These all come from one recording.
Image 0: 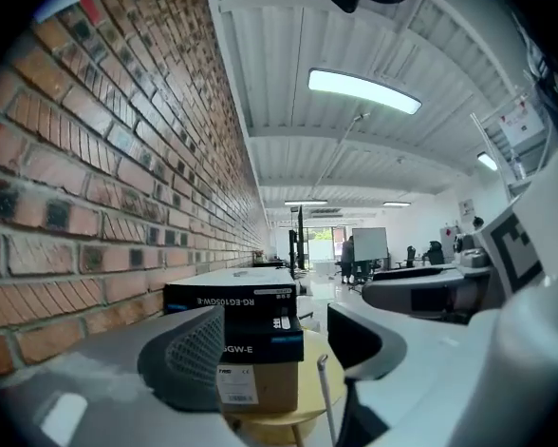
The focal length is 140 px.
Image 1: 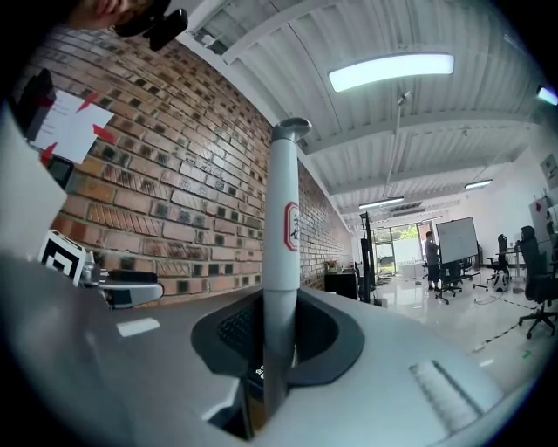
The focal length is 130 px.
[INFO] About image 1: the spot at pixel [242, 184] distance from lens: 0.68 meters
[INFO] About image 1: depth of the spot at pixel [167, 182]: 0.37 meters
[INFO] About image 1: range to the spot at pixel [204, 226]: 0.47 meters
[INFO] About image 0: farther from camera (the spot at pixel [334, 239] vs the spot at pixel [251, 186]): the spot at pixel [334, 239]
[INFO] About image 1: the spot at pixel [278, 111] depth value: 1.27 meters
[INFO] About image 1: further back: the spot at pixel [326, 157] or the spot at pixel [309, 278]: the spot at pixel [326, 157]
